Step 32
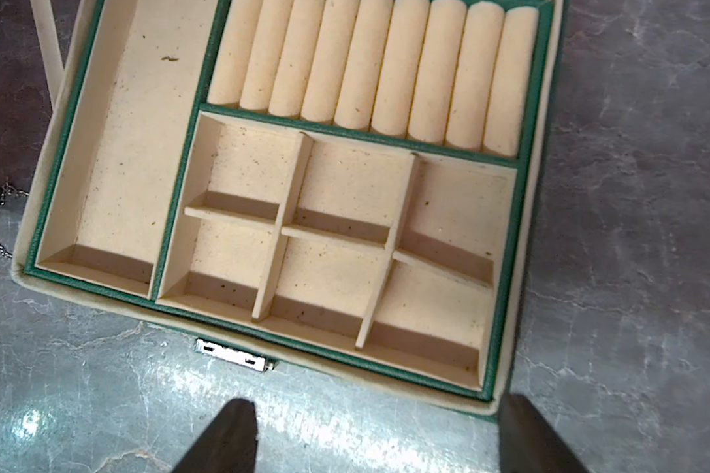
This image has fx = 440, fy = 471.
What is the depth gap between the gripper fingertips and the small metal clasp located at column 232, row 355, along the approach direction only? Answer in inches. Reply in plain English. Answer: Roughly 2.9 in.
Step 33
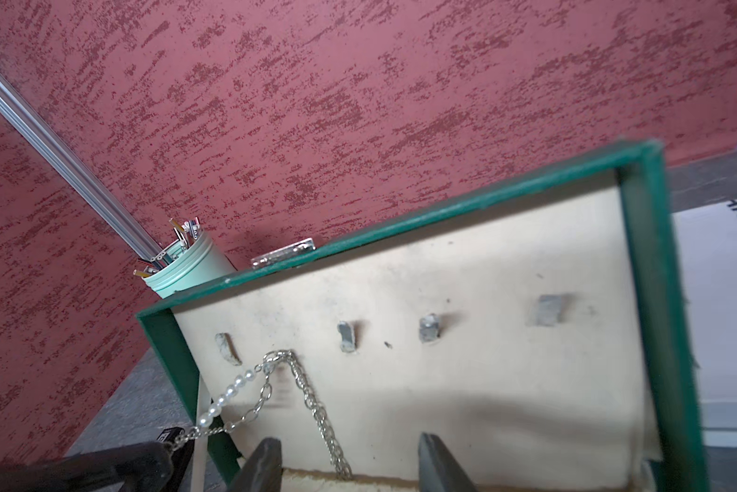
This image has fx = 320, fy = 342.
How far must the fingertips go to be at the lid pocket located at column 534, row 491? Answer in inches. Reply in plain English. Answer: Around 3.9 in, I'd say.
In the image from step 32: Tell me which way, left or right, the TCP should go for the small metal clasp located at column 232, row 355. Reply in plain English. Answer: Going by the photo, left.
